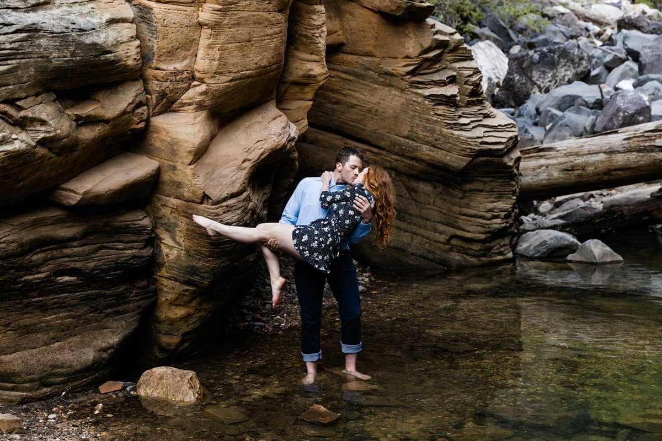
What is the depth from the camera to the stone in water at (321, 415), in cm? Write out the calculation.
Edges: (303, 411), (339, 416)
Physical span parallel to the image plane: about 24.5 cm
Apparent span = sqrt((339 - 303)^2 + (416 - 411)^2) = 36 px
Focal length: about 740 px
Depth = focal length * physical span / apparent span = 740 * 24.5 / 36 = 503.6 cm
